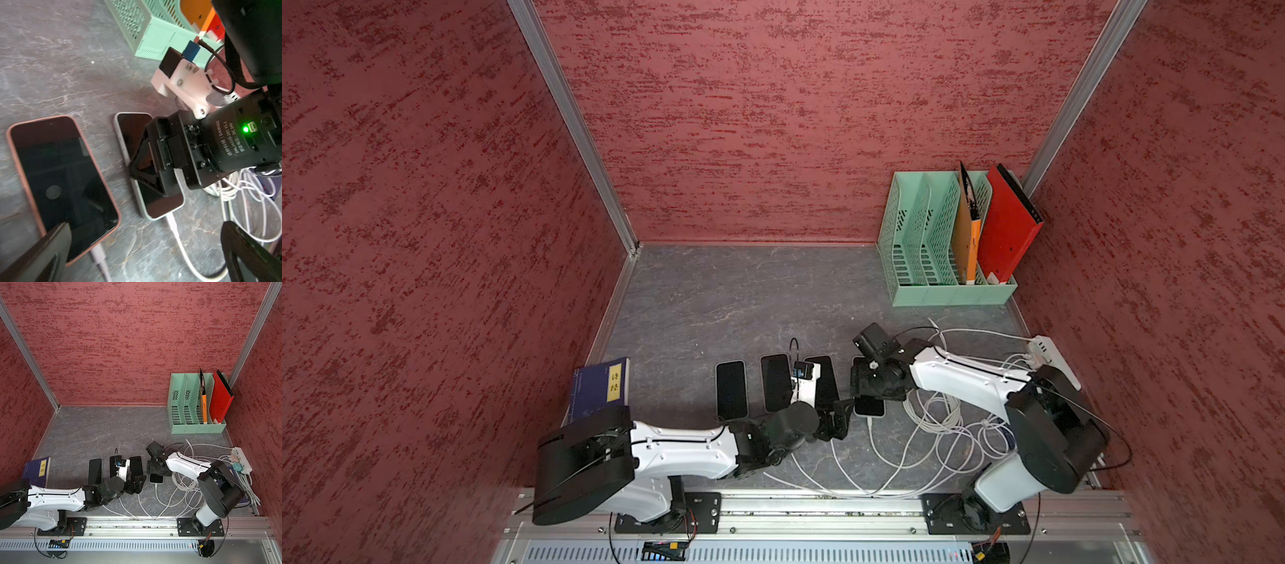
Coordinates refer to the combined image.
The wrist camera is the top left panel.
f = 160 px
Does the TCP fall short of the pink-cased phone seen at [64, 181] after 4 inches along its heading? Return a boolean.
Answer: False
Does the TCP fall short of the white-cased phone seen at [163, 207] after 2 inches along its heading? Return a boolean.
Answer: True
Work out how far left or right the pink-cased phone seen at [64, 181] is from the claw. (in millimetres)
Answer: left: 92
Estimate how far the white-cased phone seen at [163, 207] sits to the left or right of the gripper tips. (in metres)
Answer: right: 0.025
